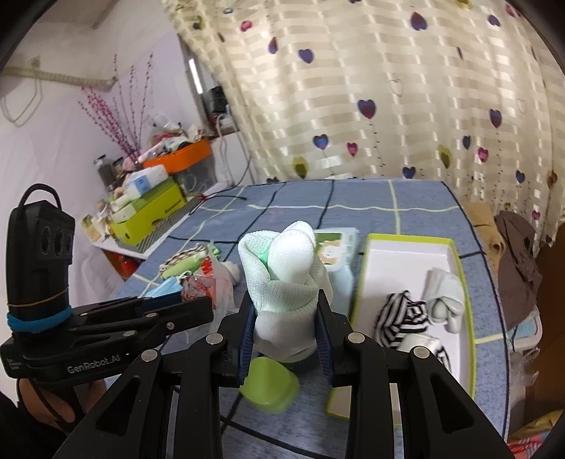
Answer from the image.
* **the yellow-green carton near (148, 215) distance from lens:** 64.3 centimeters.
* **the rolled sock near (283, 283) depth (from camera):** 9.7 centimeters.
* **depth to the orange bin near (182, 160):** 72.2 centimeters.
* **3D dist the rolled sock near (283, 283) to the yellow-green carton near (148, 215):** 71.5 centimeters.
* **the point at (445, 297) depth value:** 20.0 centimeters.
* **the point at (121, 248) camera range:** 65.3 centimeters.
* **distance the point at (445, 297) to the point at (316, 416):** 20.1 centimeters.
